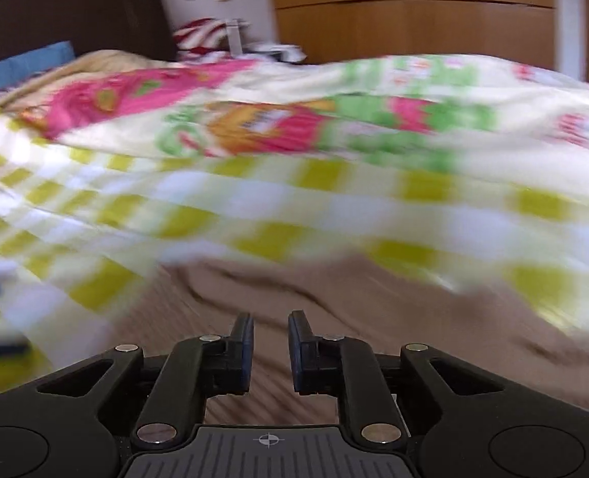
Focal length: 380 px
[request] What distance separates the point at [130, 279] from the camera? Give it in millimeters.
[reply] 312 millimeters
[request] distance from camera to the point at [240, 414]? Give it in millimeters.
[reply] 195 millimeters
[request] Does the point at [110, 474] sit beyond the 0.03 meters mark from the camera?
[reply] yes
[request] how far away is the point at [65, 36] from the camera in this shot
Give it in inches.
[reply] 36.1 inches
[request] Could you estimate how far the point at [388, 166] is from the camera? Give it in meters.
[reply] 0.386 meters
